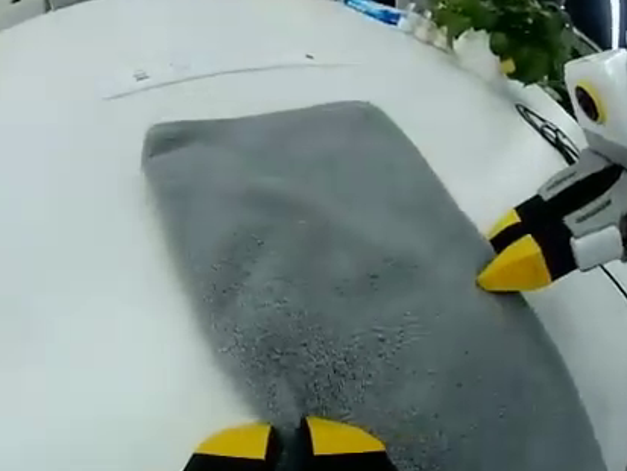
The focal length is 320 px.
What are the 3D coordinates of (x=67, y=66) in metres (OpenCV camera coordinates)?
(-0.276, -0.209, 0.253)

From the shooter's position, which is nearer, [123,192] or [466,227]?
[123,192]

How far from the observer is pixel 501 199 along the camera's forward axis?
28.1 centimetres

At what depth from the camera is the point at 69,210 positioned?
14.8 centimetres

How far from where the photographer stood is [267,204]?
160mm

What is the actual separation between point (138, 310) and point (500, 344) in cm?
18.2

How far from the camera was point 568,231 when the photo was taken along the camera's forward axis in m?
0.134

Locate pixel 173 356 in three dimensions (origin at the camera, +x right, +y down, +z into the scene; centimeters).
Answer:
(-6.0, 5.0, 12.1)

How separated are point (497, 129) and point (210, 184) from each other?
43.8cm

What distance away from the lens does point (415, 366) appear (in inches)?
4.95

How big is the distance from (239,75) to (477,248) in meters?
0.260

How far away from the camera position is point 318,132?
213mm

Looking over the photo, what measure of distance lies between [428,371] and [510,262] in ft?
0.265

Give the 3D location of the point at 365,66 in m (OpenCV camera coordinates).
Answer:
(0.070, -0.232, 0.392)

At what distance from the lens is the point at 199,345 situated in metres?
0.128

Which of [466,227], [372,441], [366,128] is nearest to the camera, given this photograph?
[372,441]

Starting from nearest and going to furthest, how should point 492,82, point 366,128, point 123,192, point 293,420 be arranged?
1. point 293,420
2. point 123,192
3. point 366,128
4. point 492,82

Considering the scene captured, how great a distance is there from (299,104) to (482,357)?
0.243 meters

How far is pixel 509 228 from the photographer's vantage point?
0.189m

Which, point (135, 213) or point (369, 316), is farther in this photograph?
point (135, 213)

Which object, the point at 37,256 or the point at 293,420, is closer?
the point at 293,420

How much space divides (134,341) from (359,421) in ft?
0.330

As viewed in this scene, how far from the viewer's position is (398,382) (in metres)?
0.120
